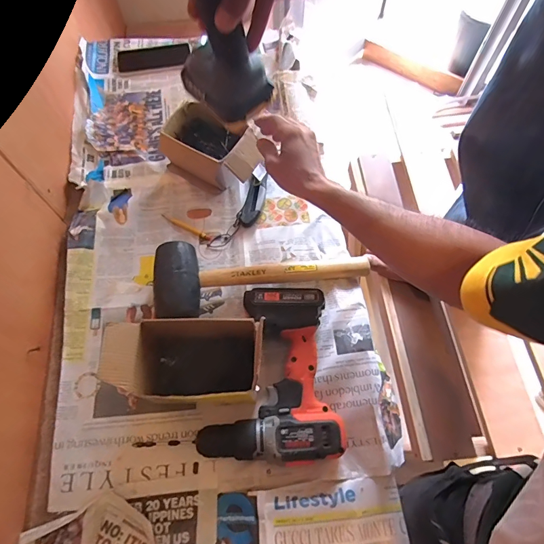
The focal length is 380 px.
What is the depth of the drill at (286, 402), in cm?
52.1
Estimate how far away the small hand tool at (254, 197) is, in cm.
67.4
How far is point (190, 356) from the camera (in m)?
0.461
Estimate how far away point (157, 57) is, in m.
0.845
